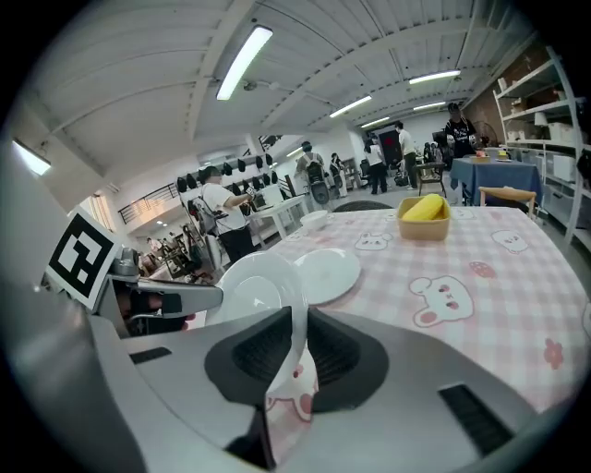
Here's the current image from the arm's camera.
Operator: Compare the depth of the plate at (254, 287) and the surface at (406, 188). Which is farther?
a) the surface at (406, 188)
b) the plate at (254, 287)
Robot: a)
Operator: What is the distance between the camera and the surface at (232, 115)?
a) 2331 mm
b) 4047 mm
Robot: a)
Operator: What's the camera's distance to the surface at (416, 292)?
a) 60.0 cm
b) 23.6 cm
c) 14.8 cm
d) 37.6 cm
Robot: c)
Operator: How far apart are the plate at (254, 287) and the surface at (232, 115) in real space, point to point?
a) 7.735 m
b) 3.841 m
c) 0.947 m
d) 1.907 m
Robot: b)
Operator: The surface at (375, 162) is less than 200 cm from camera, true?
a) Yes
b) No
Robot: b)
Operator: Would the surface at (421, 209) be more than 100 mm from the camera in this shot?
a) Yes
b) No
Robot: a)
